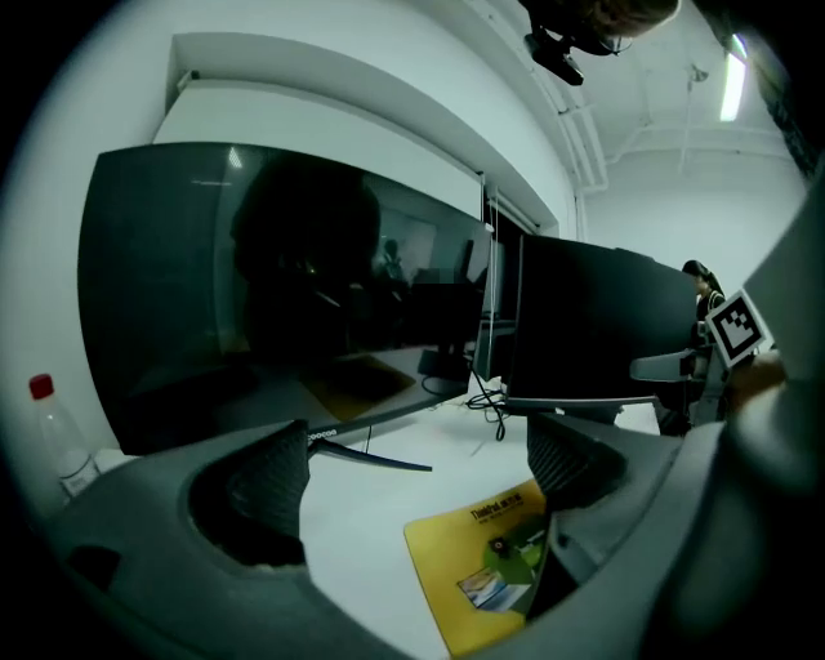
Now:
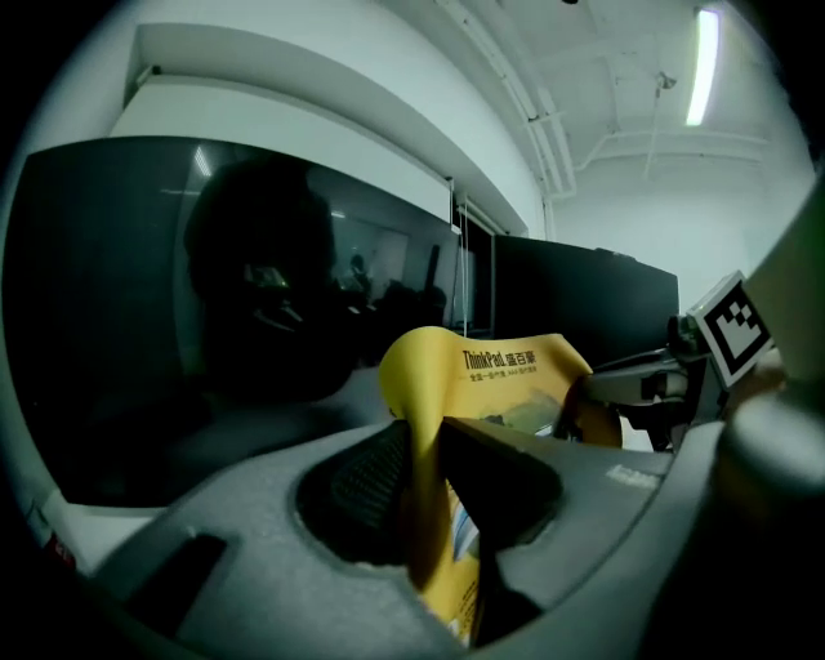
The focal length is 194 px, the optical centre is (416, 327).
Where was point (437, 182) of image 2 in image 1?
[468, 176]
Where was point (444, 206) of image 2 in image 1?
[474, 200]
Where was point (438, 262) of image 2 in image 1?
[472, 256]
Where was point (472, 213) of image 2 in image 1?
[502, 206]
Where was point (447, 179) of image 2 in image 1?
[478, 173]
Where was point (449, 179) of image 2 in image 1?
[480, 173]
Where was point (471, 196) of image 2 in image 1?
[501, 190]
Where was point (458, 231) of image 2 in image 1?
[490, 228]
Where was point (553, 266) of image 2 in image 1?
[576, 264]
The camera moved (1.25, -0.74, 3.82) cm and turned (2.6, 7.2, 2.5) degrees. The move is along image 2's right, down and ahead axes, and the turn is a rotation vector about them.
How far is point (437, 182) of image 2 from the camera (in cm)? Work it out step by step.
Match in image 1: (468, 176)
Lens distortion: too large to triangulate
Depth ~ 77.9 cm
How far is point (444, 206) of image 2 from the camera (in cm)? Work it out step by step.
Match in image 1: (474, 200)
Lens distortion: too large to triangulate
Depth ~ 82.2 cm
